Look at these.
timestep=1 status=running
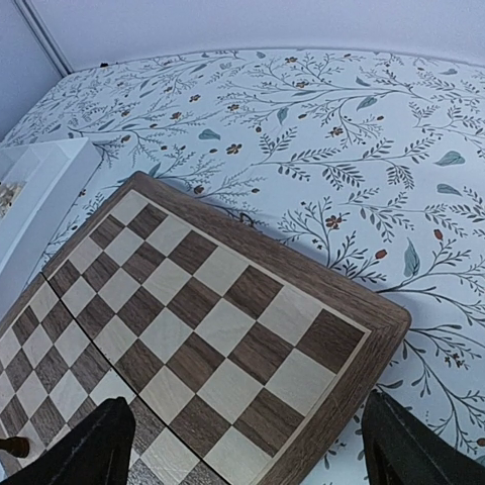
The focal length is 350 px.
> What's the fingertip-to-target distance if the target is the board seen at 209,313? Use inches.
5.3 in
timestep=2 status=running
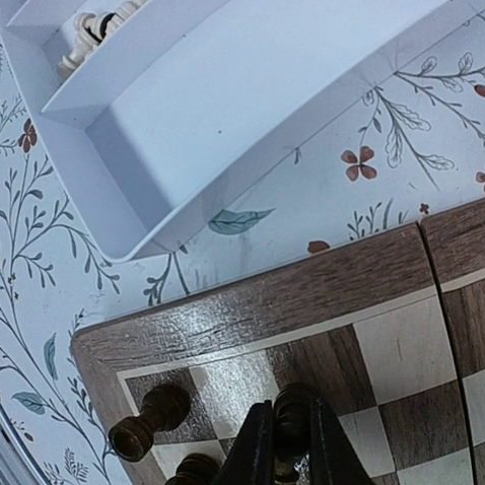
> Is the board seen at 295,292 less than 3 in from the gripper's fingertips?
yes
